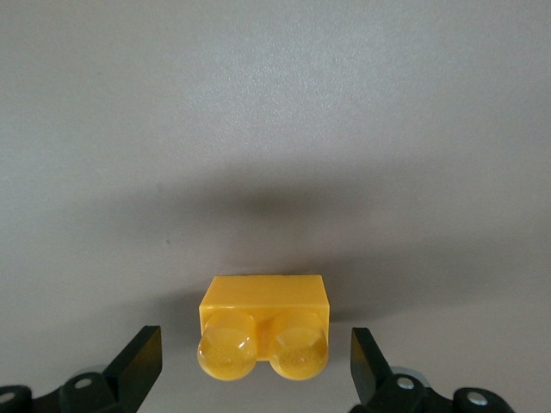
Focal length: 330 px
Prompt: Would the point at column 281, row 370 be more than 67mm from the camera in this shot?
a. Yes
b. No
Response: a

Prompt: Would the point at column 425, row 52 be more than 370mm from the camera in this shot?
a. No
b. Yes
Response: a

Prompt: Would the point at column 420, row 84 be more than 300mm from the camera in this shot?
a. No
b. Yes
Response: a

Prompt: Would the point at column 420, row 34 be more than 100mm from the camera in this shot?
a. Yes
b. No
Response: a

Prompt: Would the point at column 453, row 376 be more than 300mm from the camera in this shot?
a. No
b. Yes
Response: a

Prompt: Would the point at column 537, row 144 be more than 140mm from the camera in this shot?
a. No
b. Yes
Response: b

